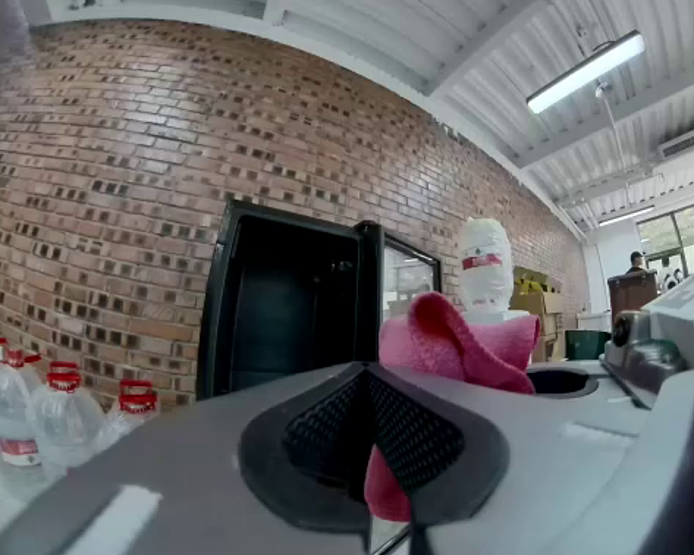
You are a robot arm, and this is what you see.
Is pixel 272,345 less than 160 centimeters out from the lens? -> yes
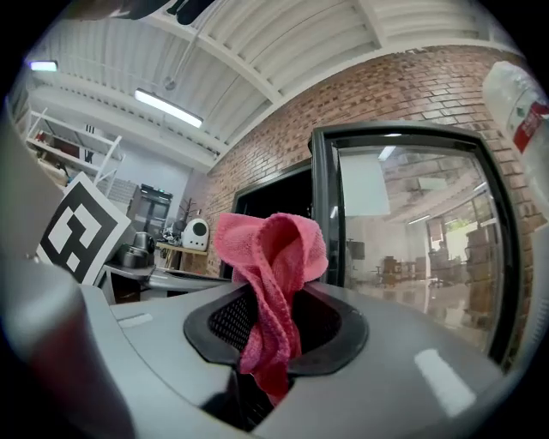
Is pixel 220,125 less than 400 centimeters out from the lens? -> yes
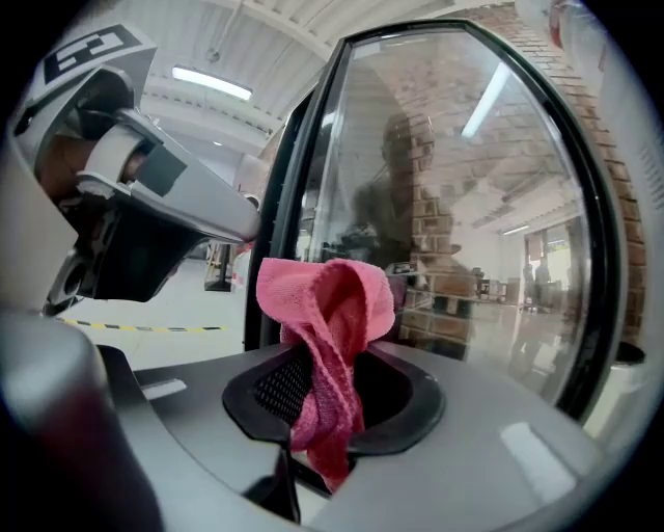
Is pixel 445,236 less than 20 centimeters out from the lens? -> no
